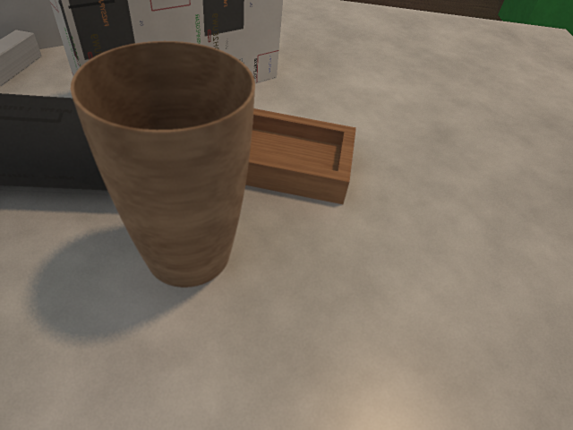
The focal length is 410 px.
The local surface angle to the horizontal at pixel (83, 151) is 60°.
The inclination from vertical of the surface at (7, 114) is 70°.
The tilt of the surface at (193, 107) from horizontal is 86°.
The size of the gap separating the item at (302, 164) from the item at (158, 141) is 3.7 centimeters.
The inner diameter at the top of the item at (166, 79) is 6.4 centimeters.
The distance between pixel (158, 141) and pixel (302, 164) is 13.7 centimeters.
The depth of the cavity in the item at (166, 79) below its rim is 9.8 centimeters.
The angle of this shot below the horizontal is 46°.
